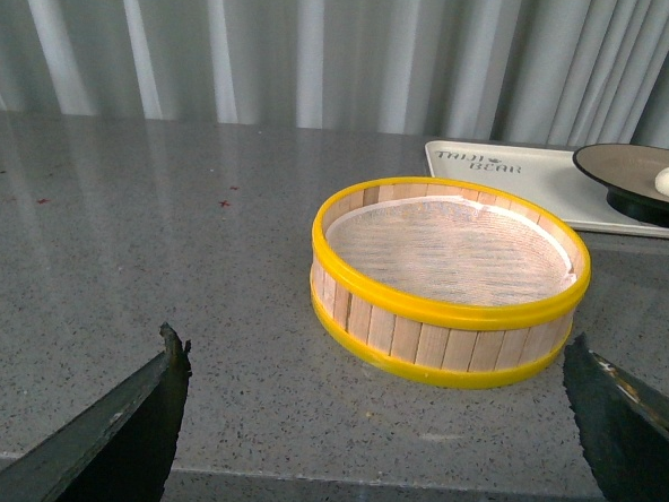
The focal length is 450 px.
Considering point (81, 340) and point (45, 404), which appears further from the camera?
point (81, 340)

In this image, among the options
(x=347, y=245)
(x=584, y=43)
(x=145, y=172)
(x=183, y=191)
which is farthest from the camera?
(x=584, y=43)

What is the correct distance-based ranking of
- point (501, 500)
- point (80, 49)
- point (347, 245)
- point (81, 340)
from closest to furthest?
point (501, 500), point (81, 340), point (347, 245), point (80, 49)

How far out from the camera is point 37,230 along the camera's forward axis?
1.489 feet

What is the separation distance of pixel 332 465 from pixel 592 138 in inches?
31.09

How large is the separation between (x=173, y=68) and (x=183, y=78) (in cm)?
2.4

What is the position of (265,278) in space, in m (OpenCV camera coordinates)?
(-0.062, 0.025, 0.401)

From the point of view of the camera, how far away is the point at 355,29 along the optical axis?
745 mm

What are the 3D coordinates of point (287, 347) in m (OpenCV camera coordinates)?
(-0.034, 0.070, 0.326)

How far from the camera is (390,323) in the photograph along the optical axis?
28.9cm

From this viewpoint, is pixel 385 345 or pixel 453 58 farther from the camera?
pixel 453 58

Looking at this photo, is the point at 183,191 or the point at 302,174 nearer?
the point at 183,191

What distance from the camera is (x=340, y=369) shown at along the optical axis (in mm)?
311

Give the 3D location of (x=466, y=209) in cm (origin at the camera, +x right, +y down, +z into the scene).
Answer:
(13.1, -4.1, 45.0)

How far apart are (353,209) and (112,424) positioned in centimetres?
36.8

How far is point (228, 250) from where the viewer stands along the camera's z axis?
0.440 meters

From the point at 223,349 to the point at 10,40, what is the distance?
776mm

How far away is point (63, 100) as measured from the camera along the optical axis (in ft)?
2.628

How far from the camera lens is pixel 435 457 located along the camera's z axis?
0.837 ft

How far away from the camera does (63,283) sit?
14.95 inches

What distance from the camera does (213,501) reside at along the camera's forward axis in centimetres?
24.5

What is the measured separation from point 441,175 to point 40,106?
28.90 inches

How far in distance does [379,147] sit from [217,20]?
1.063ft
